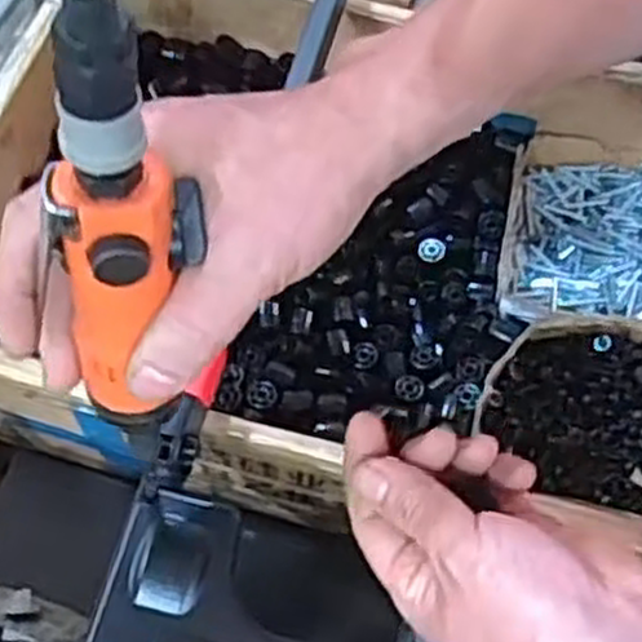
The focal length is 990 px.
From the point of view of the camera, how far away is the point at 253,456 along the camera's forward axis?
1.938 feet

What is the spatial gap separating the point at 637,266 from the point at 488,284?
0.374ft

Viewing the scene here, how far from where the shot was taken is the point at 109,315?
35.7 centimetres

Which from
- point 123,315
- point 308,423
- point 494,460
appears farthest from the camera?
point 308,423

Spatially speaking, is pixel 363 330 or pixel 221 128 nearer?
pixel 221 128

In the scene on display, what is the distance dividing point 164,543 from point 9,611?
99 millimetres

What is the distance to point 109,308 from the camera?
35.5cm

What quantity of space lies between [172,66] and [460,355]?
1.079 feet

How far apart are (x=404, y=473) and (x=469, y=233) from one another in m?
0.369

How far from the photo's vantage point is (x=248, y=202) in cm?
34.8

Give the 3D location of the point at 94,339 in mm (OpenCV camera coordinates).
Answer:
(-82, 6, 363)

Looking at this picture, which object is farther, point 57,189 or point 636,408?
point 636,408

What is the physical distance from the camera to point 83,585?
75.4 cm

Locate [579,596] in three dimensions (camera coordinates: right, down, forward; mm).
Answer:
(102, 109, 390)

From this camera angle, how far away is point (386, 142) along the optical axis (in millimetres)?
358

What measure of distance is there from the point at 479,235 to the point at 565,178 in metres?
0.089

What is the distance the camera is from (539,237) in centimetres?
78.7

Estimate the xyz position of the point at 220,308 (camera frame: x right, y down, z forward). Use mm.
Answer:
(-35, -5, 349)

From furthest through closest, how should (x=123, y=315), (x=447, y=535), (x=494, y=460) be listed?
(x=494, y=460), (x=447, y=535), (x=123, y=315)

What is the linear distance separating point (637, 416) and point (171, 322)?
446 millimetres

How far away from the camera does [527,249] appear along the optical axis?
2.584 feet

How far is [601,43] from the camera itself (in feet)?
1.247

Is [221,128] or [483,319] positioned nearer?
[221,128]
